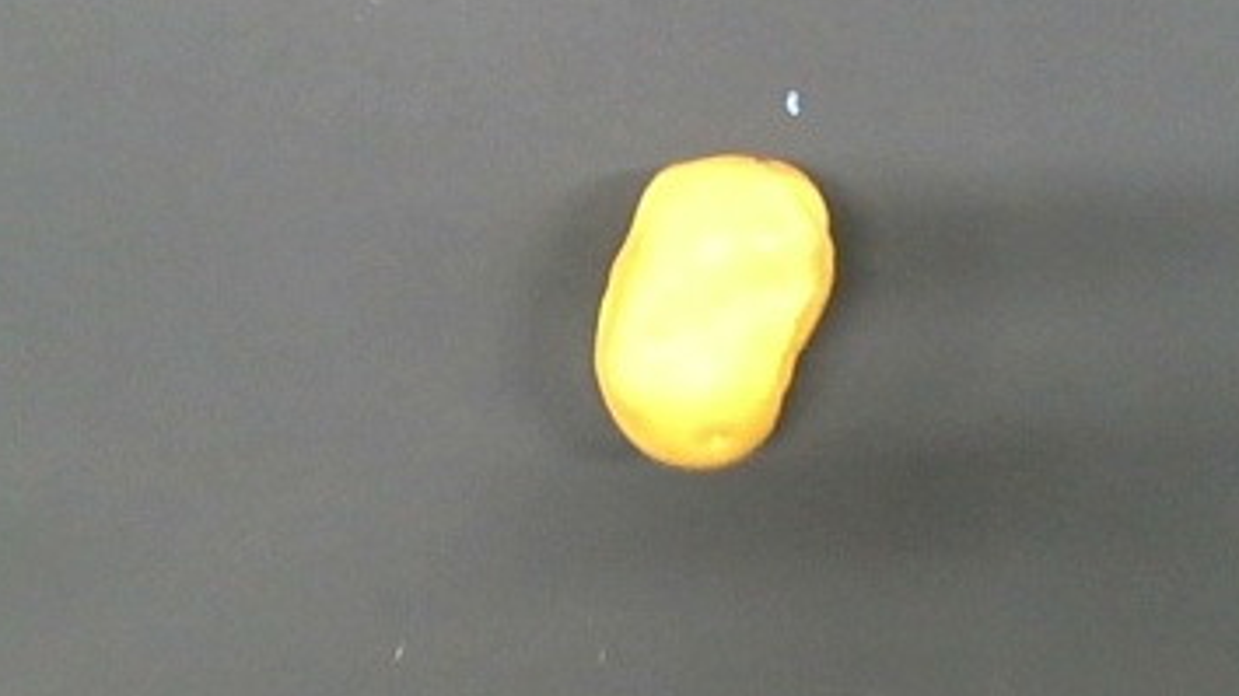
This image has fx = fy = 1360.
I'd like the real length of the potato at <719, 281>, please.
A) 9 centimeters
B) 4 centimeters
A) 9 centimeters
how wide the potato at <719, 281> is?
A) 35 centimeters
B) 19 centimeters
C) 6 centimeters
D) 10 centimeters
C) 6 centimeters
